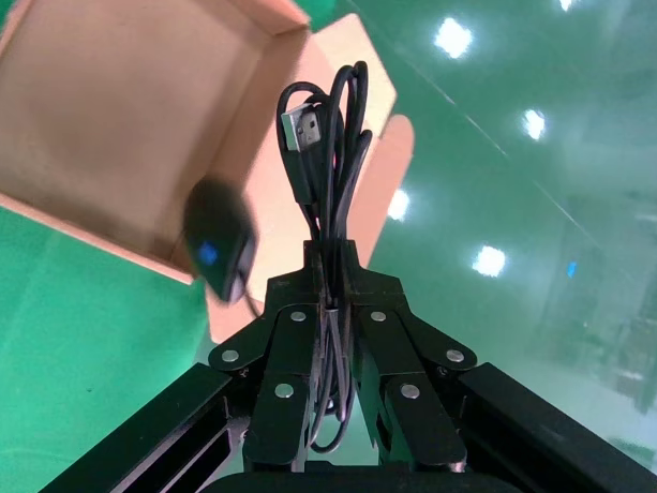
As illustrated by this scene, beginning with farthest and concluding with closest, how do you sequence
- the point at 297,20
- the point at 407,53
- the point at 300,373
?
1. the point at 407,53
2. the point at 297,20
3. the point at 300,373

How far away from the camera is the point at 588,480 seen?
73mm

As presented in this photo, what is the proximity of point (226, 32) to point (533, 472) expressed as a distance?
397mm

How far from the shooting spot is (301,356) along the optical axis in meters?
0.100

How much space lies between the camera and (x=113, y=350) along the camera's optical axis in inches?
14.36

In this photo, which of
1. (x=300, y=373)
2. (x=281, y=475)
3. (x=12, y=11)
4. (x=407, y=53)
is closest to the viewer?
(x=281, y=475)

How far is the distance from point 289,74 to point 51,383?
306 millimetres

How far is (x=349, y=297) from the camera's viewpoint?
12.5 centimetres

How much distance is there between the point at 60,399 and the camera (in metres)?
0.344

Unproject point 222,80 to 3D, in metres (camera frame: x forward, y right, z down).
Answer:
(0.393, -0.090, -0.140)

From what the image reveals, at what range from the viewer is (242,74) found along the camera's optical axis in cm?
40.4

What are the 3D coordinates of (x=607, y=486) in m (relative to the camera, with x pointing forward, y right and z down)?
(0.072, 0.042, 0.036)

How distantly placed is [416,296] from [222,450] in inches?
21.44

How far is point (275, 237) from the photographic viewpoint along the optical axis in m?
0.430

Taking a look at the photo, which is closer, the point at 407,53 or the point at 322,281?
the point at 322,281

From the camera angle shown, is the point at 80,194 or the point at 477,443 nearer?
the point at 477,443

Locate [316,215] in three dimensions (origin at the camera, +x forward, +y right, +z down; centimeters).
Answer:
(15.0, -0.4, -1.0)

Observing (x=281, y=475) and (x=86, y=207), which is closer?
(x=281, y=475)

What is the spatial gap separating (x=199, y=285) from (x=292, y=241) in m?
0.096

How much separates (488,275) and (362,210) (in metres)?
0.311

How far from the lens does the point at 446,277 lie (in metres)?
0.661

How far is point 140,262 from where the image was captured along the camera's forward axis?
0.327 meters

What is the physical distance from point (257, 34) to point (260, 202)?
147 millimetres
